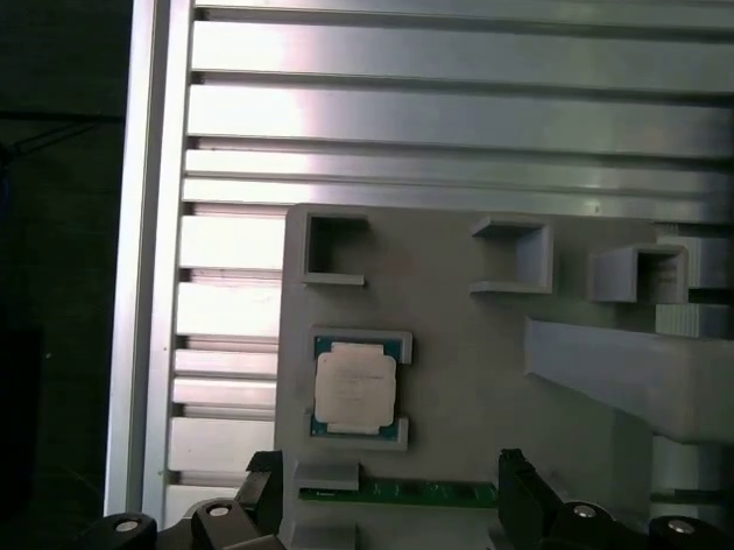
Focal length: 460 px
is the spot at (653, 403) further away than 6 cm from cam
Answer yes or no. yes
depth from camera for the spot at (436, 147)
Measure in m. 0.280 m
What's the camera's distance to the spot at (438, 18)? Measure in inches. 11.2 in
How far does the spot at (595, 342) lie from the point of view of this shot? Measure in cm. 18.6 cm
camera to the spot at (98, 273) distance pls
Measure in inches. 44.0 in
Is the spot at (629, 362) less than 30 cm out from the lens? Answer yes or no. yes
